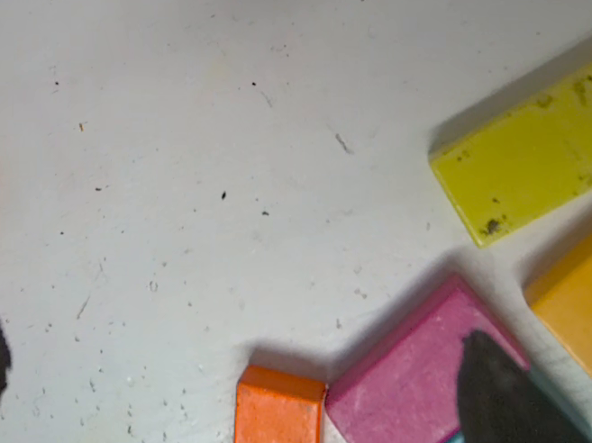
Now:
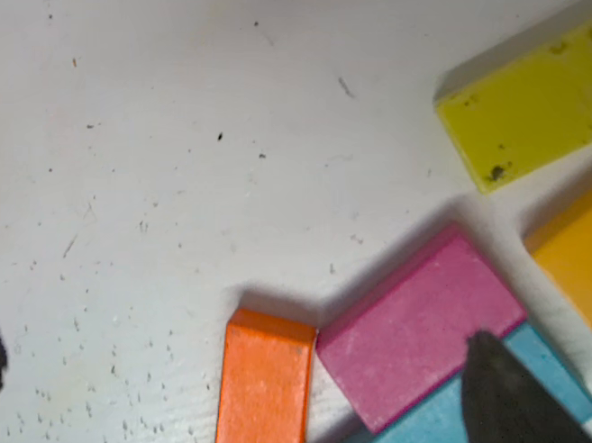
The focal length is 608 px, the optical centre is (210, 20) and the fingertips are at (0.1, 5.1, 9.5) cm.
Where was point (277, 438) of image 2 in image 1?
out of view
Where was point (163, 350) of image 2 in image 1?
[177, 409]
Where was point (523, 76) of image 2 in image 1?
[512, 130]
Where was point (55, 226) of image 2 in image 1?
[68, 288]
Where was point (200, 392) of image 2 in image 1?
out of view
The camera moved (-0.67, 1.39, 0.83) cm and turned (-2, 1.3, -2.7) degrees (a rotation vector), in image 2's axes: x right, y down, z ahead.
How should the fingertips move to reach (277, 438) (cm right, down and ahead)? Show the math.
Same point in image 1: out of view, so can't triangulate
Depth by eye ≈ 19.9 cm
Right of the camera ≈ 2.2 cm
Down from the camera ≈ 12.8 cm
From the fingertips = (right, down, depth) − fingertips = (2.2, 12.8, 19.9) − (0.1, 5.1, 9.5) = (2.1, 7.7, 10.4) cm
Between the fingers? no
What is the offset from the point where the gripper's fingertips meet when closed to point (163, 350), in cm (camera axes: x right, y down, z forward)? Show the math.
Same point in image 1: (177, 409)
Lens distortion: small, but non-square pixels can throw off triangulation
Depth by eye ≈ 22.2 cm
Right of the camera ≈ -1.7 cm
Down from the camera ≈ 11.3 cm
From the fingertips = (right, down, depth) − fingertips = (-1.7, 11.3, 22.2) − (0.1, 5.1, 9.5) = (-1.8, 6.2, 12.7) cm
Between the fingers? no
